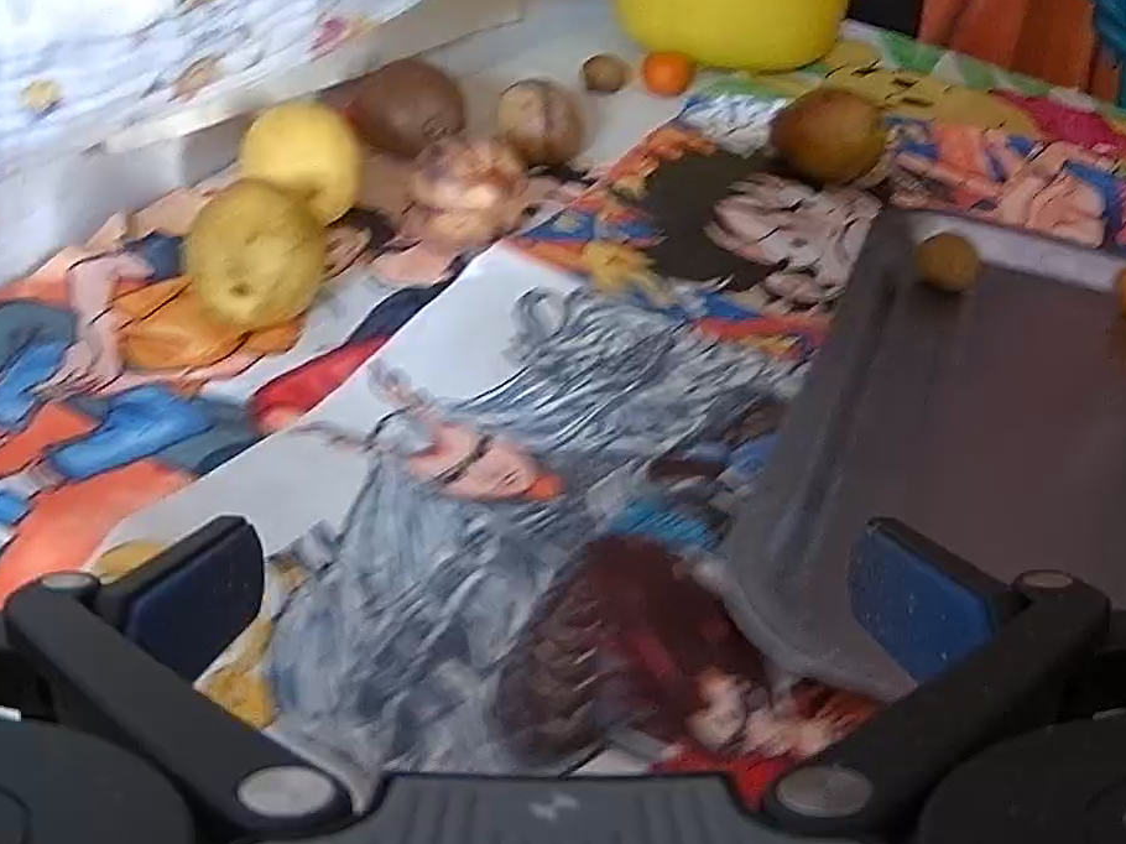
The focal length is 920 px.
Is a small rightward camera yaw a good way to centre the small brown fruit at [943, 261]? Yes.
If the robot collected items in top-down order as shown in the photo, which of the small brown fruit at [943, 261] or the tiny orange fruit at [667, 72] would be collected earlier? The tiny orange fruit.
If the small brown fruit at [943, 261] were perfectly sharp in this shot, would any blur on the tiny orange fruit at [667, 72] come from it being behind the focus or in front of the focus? Behind the focus.
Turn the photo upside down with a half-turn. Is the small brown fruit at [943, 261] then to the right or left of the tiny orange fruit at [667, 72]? Left.
